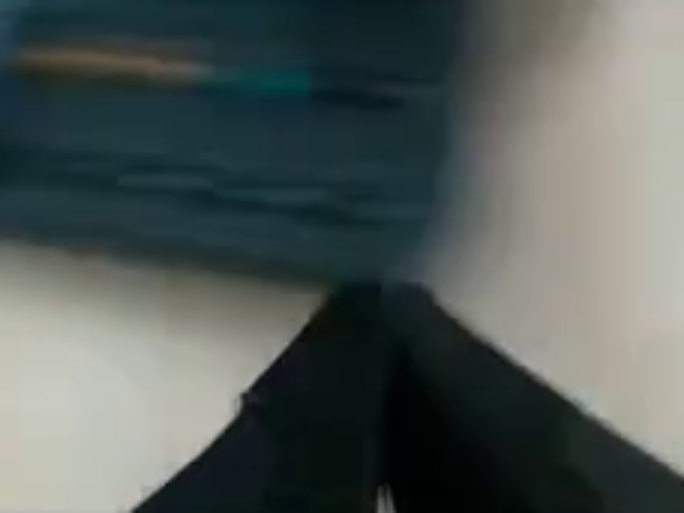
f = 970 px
What's the distance between the spot at pixel (667,286) and the spot at pixel (313,43), in mm? Tell me briefly. Answer: They're about 63mm apart.
I want to know how far the spot at pixel (433,400) is from the spot at pixel (163,67). [mm] Tell me briefly. Answer: Looks like 86mm.
Compare the depth of the spot at pixel (433,400) and the spot at pixel (199,331); which is closer to the camera? Tell me briefly. Answer: The spot at pixel (433,400) is closer to the camera.
